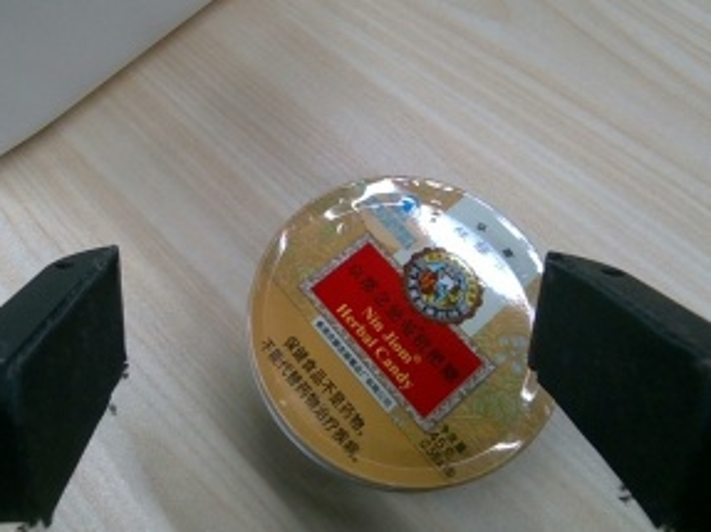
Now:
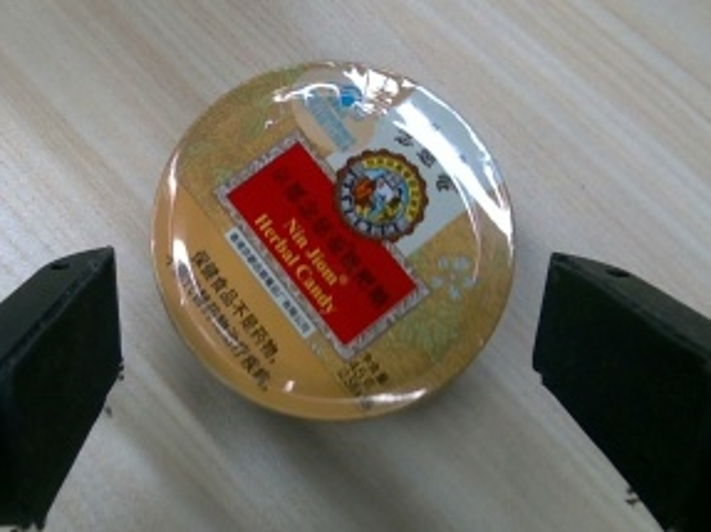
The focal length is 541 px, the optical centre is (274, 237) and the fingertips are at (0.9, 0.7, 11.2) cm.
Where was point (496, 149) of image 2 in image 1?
[535, 244]
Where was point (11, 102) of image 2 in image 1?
[113, 219]
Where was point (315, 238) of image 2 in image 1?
[390, 322]
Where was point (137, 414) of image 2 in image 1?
[225, 496]
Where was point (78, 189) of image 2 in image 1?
[170, 291]
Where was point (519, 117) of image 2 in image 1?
[550, 217]
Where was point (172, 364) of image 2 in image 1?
[255, 451]
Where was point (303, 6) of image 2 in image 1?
[356, 134]
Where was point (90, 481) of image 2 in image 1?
out of view
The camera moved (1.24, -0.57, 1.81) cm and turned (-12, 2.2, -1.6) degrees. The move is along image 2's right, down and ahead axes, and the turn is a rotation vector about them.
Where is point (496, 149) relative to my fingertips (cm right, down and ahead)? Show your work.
Same point in image 1: (535, 244)
Lens distortion: small
Without the rotation = (535, 244) rotated by (12, -2.2, 1.6) degrees = (515, 137)
Disparity in x = 515 - 496 = 19 px
Pixels from centre = 515 - 274 = 241 px
Depth = (focal length * move right - pixels from centre * move ahead) / disparity = (541 * 1.24 - 241 * 1.81) / 19 = (670.84 - 436.21) / 19 = 234.63 / 19 = 12.3 cm
Right of the camera = (x - centre x) * depth / focal length = (496 - 274) * 12.3 / 541 = 5.0 cm
Down from the camera = (y - centre y) * depth / focal length = (149 - 237) * 12.3 / 541 = -2.0 cm
Offset = (right, down, depth) - fingertips = (5.0, -2.0, 12.3) - (0.9, 0.7, 11.2) = (4.1, -2.7, 1.1) cm
Is that point where the fingertips would close? no
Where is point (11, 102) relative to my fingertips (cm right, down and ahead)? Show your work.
Same point in image 1: (113, 219)
Lens distortion: small
Without the rotation = (113, 219) rotated by (12, -2.2, 1.6) degrees = (87, 97)
Disparity in x = 87 - 11 = 76 px
Pixels from centre = 87 - 274 = -187 px
Depth = (focal length * move right - pixels from centre * move ahead) / disparity = (541 * 1.24 - (-187) * 1.81) / 76 = (670.84 - (-338.47)) / 76 = 1009.31 / 76 = 13.3 cm
Right of the camera = (x - centre x) * depth / focal length = (11 - 274) * 13.3 / 541 = -6.5 cm
Down from the camera = (y - centre y) * depth / focal length = (102 - 237) * 13.3 / 541 = -3.3 cm
Offset = (right, down, depth) - fingertips = (-6.5, -3.3, 13.3) - (0.9, 0.7, 11.2) = (-7.4, -4.0, 2.1) cm
Is that point where the fingertips would close? no
